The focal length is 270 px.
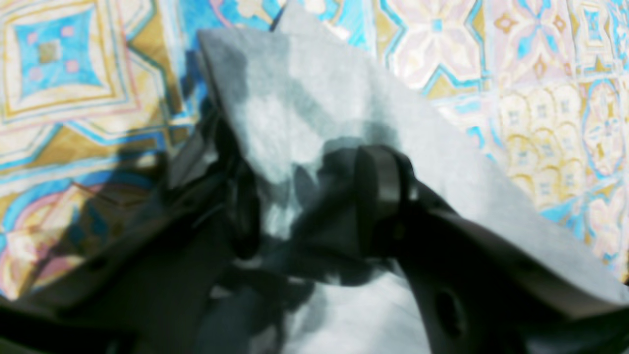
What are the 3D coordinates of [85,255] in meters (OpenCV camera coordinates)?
(-0.091, 0.029, 0.103)

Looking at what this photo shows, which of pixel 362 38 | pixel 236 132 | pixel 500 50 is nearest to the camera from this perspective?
pixel 236 132

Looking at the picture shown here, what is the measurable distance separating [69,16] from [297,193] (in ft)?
0.358

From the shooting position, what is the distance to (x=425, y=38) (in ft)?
0.500

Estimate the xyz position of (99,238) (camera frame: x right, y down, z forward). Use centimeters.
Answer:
(-8.7, 2.3, 10.4)

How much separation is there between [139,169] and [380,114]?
107 mm

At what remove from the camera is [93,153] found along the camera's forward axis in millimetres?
103

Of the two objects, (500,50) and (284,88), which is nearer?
(284,88)

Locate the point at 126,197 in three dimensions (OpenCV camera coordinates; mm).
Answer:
(-78, 7, 107)

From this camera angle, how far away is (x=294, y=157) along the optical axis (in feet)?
0.383

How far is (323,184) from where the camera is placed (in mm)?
121

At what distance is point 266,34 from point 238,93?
31 mm

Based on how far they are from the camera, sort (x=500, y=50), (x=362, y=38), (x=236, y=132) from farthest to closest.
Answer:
1. (x=500, y=50)
2. (x=362, y=38)
3. (x=236, y=132)

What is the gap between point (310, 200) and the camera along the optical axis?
0.395ft

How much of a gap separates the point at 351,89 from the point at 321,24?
0.039 m

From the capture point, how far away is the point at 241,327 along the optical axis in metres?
0.113

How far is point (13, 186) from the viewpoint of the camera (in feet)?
0.314

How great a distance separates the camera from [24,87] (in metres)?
0.095

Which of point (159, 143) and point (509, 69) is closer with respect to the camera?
point (159, 143)

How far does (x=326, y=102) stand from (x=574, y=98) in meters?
0.213

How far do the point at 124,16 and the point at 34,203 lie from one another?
7.9 cm

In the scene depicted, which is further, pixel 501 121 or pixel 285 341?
pixel 501 121

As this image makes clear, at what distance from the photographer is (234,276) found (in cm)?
11.3
